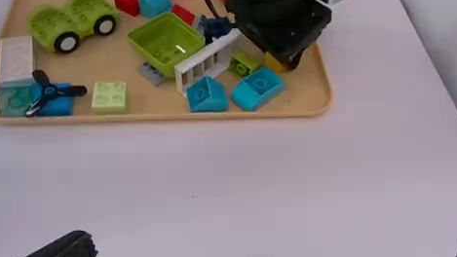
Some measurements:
Which side of centre, right or left, is the only one the car is present in?
(A) left (B) right
A
The green block at (110, 93) would fall on which page of a book spread, left or right, if the image is printed as-is?
(A) left (B) right
A
